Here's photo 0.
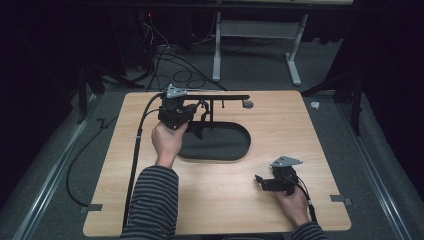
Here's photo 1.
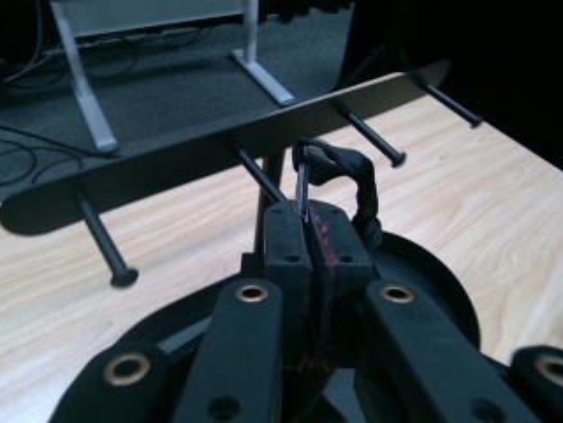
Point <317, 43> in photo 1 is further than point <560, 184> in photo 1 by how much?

166 cm

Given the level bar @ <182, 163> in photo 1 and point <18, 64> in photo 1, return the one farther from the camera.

Point <18, 64> in photo 1

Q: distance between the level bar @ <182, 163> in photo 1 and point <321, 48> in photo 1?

213 cm

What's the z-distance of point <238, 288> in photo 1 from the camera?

7 cm

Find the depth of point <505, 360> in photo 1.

31 cm

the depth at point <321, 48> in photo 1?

209 cm

